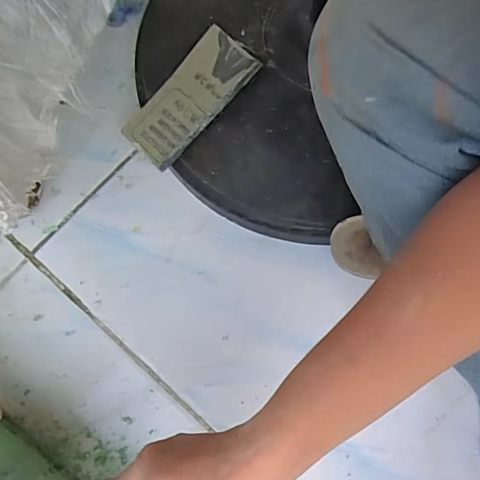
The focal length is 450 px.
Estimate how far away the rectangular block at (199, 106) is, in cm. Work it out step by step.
Edges: (239, 44), (142, 151)
Physical size: about 13.9 cm
Apparent size = sqrt((239 - 142)^2 + (151 - 44)^2) = 144 px
Distance from the camera = focal length * physical size / apparent size = 450 * 13.9 / 144 = 43.4 cm
